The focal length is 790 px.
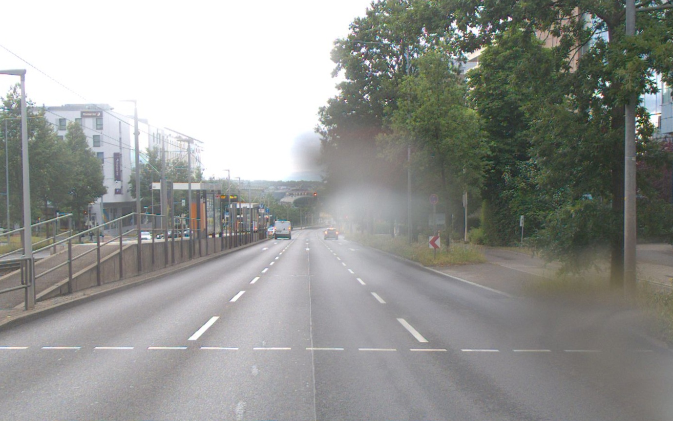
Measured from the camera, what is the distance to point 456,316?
1462cm

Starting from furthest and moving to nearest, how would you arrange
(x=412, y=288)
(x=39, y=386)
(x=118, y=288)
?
(x=412, y=288) > (x=118, y=288) > (x=39, y=386)

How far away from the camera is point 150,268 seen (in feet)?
85.4

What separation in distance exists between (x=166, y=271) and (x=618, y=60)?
1770 centimetres

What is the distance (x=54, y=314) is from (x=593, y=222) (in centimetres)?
1067

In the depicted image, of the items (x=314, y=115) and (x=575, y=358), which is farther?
(x=314, y=115)

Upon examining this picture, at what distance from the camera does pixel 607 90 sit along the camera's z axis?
55.1ft

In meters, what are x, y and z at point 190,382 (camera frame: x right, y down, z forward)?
(-1.50, 1.68, 8.05)

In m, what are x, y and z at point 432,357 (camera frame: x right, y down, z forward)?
(1.20, 1.75, 9.85)

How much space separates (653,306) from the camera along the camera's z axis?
13.4 metres

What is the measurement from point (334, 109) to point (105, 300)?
28.5 m

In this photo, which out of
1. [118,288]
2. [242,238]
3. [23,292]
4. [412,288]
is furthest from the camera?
[242,238]

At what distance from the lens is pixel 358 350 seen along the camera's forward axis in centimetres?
1028

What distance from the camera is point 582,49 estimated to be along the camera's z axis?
18.1 m

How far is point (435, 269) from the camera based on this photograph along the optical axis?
31.2 m

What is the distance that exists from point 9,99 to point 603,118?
65.6 metres

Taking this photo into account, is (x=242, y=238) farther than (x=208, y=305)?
Yes

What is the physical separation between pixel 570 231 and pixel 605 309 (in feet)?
9.91

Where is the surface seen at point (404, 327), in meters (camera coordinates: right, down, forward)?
(1.10, 1.81, 12.71)

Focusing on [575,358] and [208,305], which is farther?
[208,305]

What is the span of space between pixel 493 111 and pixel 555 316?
37441 mm

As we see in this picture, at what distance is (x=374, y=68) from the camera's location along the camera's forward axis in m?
43.7

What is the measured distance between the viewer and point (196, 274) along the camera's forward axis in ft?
89.8
